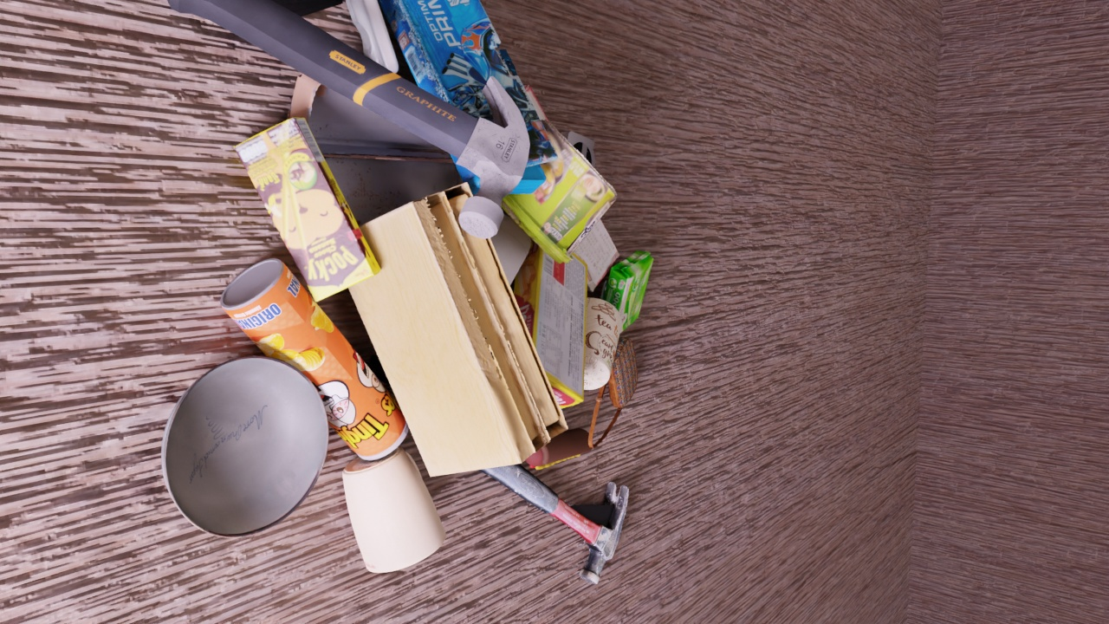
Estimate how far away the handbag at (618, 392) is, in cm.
107.7
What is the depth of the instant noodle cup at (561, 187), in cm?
86.0
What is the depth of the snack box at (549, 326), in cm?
92.9
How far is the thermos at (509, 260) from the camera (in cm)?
85.4
